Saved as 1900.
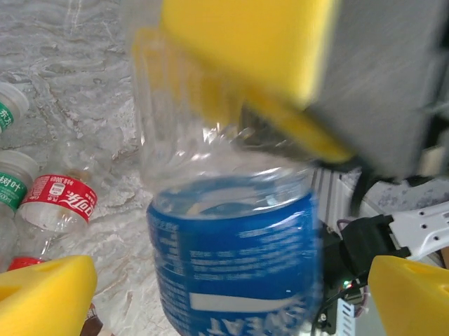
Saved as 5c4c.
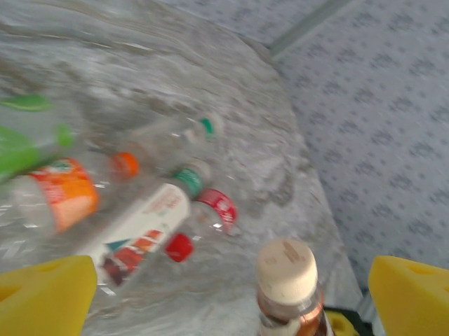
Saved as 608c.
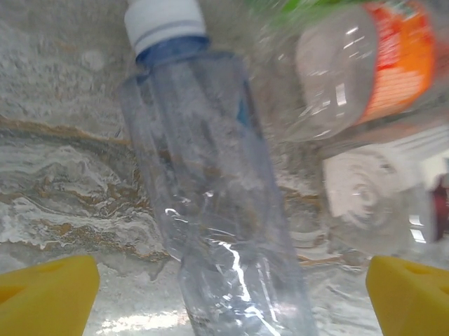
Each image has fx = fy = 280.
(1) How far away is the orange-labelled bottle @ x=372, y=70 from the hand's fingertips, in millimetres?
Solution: 102
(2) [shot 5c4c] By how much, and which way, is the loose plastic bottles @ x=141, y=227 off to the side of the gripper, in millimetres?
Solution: left 83
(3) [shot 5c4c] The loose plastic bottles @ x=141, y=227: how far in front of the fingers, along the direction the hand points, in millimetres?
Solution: 136
